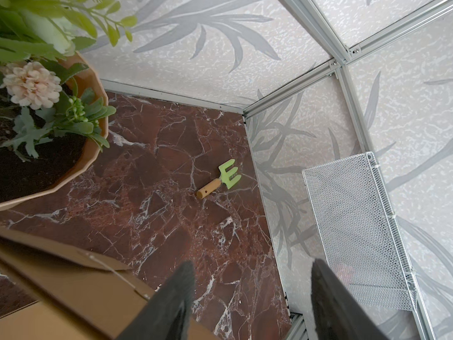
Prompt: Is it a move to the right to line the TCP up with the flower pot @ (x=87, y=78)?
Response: No.

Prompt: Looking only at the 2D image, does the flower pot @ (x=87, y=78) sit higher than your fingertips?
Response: Yes.

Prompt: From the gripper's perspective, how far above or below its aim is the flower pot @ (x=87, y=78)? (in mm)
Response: Up: 47 millimeters.

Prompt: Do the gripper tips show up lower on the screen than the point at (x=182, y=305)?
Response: No.

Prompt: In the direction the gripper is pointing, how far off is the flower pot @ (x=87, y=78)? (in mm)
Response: Approx. 209 millimeters.

